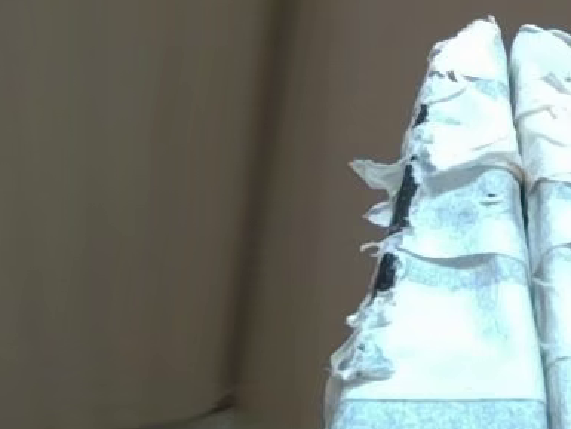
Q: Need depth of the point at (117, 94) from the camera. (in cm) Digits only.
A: 57.5
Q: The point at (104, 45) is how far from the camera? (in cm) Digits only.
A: 54.2
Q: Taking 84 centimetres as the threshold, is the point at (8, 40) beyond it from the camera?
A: No.
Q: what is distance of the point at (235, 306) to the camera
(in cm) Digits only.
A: 78.1
